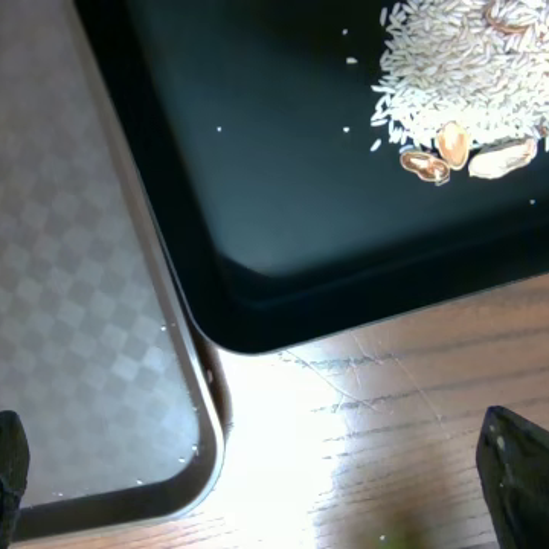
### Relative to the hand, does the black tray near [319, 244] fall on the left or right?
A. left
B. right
B

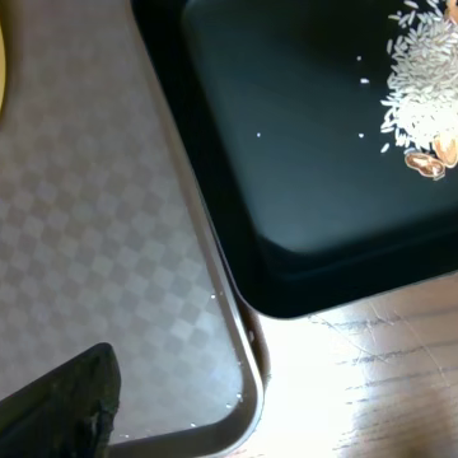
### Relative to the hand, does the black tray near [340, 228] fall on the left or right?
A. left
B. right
B

